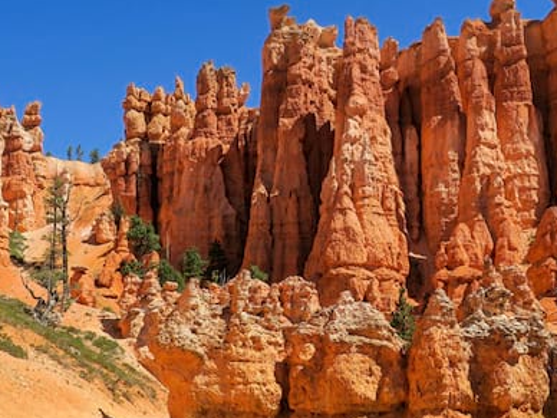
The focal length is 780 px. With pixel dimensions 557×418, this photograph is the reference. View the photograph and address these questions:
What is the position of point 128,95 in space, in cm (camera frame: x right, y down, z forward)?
(-1401, -1058, 7379)

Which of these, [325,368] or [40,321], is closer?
[325,368]

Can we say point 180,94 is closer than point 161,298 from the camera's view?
No

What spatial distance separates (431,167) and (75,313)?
948 inches

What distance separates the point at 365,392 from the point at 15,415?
23.3 feet

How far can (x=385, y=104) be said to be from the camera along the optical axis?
175 ft

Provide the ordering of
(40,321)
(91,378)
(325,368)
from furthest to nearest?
(40,321)
(91,378)
(325,368)

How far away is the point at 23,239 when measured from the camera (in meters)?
61.6

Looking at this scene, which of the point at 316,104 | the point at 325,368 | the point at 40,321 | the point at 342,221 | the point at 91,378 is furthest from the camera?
the point at 316,104

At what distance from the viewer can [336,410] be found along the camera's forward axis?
1392cm

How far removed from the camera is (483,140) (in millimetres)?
48189

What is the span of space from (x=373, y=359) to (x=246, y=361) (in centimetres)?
237

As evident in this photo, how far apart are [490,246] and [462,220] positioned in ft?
10.0

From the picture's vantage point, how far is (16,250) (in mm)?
57913

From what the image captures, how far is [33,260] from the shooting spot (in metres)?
56.8

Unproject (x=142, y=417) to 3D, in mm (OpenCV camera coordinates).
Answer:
(-4050, 6220, 23108)

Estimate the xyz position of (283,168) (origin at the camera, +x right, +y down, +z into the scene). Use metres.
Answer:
(0.36, -2.77, 53.80)

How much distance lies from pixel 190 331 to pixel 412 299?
32.9 metres

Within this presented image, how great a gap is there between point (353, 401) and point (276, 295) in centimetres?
1736

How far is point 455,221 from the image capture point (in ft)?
155

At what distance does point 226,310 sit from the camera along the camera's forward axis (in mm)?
28310

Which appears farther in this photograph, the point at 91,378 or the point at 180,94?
the point at 180,94

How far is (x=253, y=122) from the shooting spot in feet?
207
